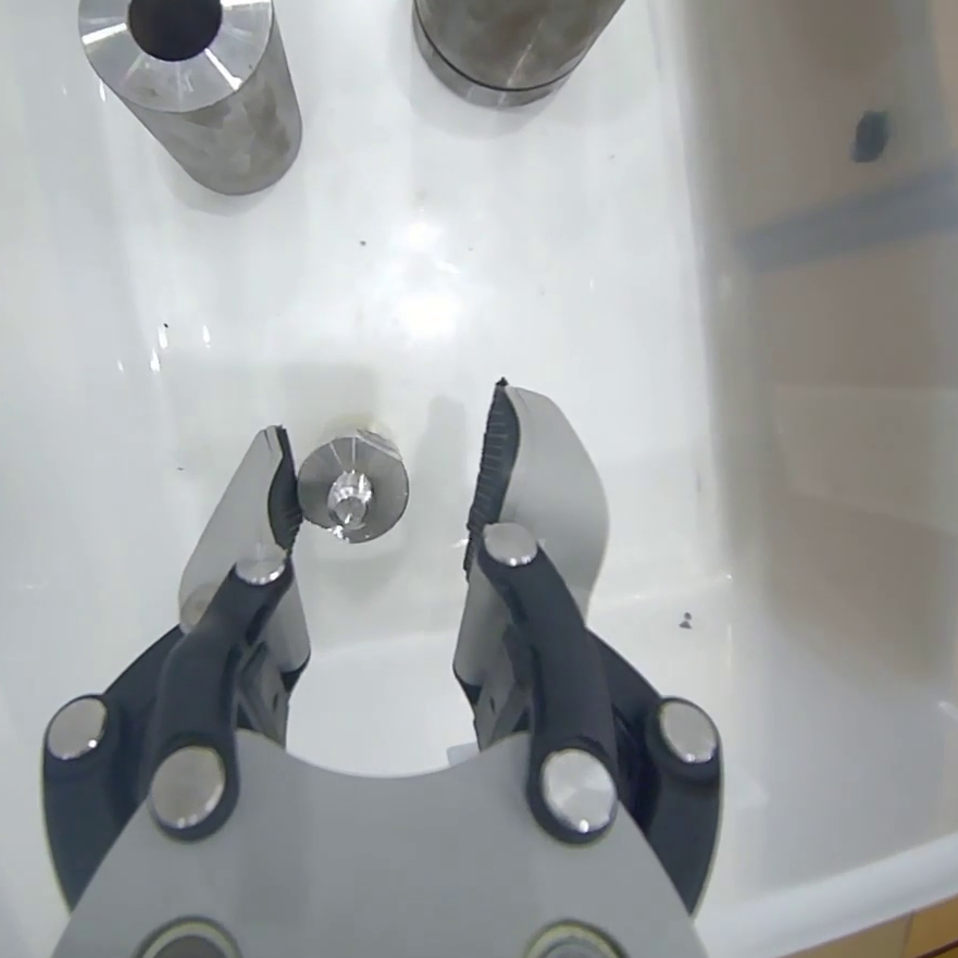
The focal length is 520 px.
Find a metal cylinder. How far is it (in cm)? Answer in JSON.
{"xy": [179, 34], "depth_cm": 10.4}
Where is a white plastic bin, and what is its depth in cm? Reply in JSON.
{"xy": [837, 389], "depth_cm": 12.1}
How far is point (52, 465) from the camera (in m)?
0.153
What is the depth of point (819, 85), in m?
0.108
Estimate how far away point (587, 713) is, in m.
0.064
